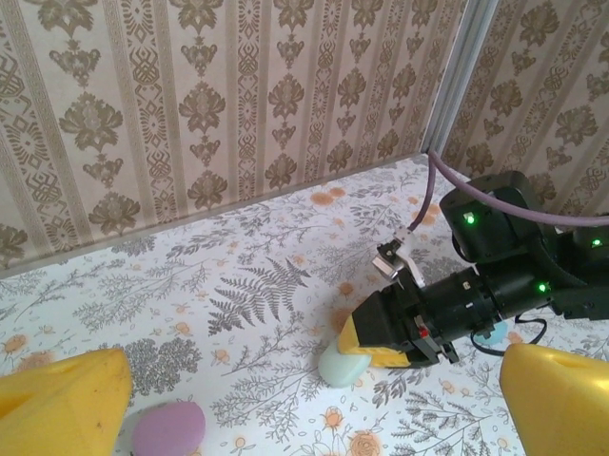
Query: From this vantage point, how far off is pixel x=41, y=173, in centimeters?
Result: roughly 45 centimeters
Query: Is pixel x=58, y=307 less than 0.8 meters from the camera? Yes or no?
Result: yes
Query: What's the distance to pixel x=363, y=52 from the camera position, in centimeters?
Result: roughly 64 centimeters
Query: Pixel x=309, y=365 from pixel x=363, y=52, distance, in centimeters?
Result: roughly 52 centimeters
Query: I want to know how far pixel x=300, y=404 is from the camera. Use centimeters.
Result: roughly 37 centimeters
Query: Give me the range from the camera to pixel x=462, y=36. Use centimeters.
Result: roughly 75 centimeters
